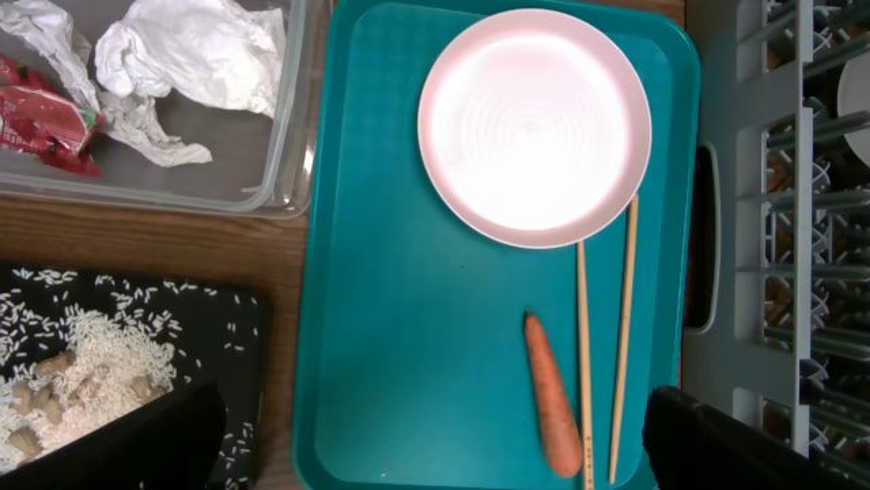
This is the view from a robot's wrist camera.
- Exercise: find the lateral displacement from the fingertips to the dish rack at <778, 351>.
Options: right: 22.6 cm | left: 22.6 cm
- right: 22.6 cm
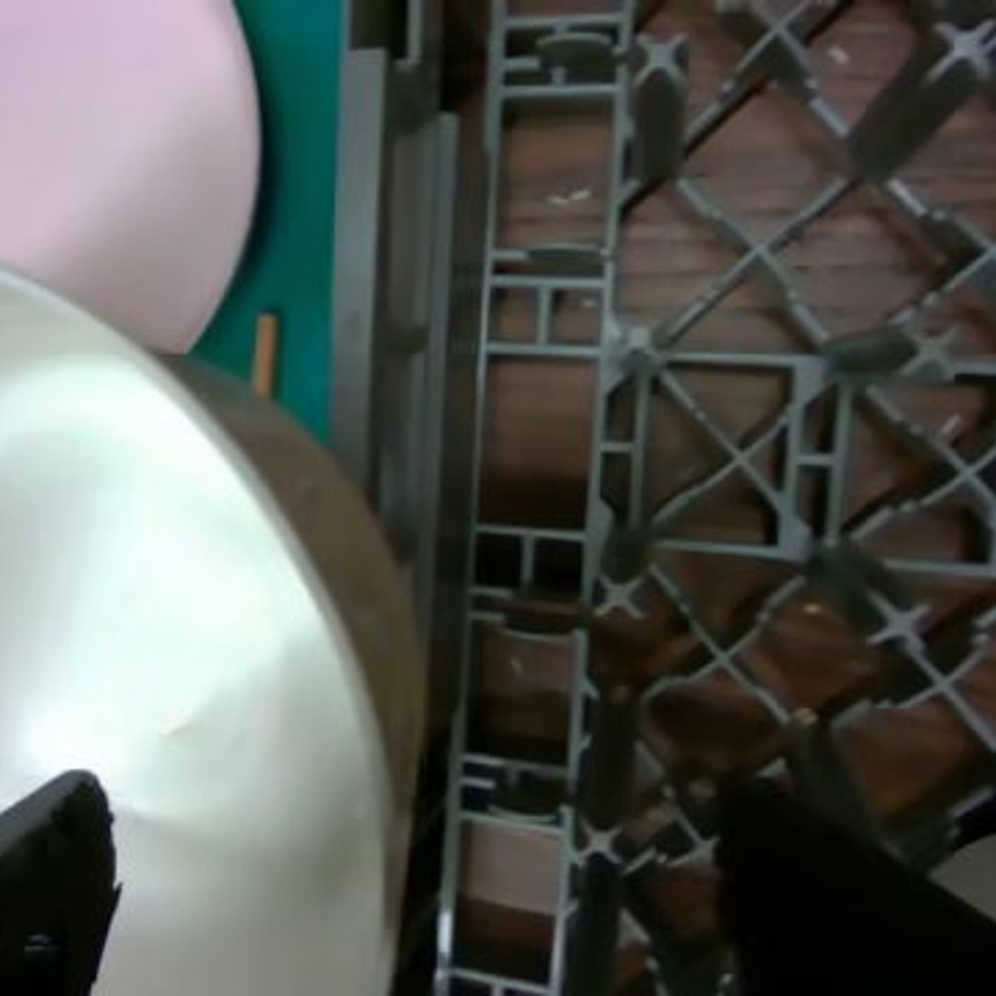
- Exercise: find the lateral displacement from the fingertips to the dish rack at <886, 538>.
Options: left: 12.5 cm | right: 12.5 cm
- right: 12.5 cm
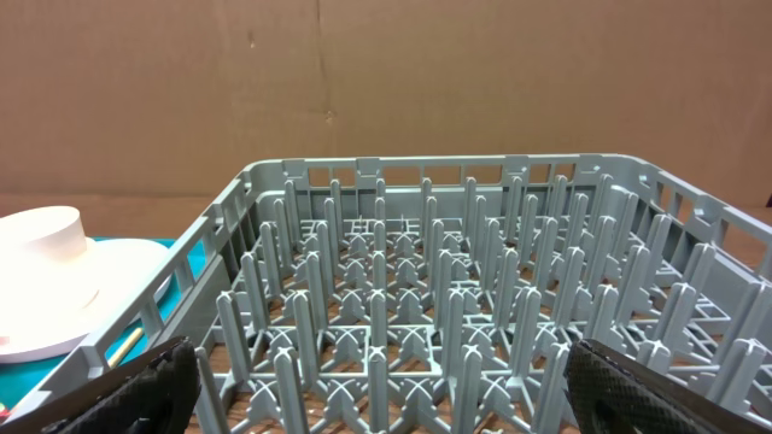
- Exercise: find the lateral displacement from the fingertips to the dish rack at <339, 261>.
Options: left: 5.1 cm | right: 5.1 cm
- left: 5.1 cm
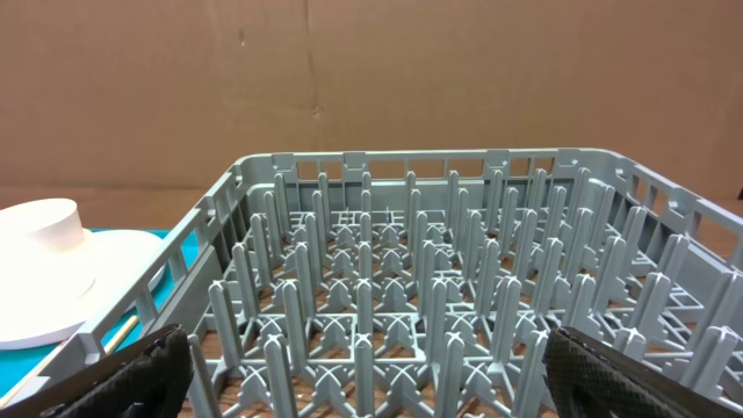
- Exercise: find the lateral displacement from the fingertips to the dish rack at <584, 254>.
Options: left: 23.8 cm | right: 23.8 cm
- right: 23.8 cm
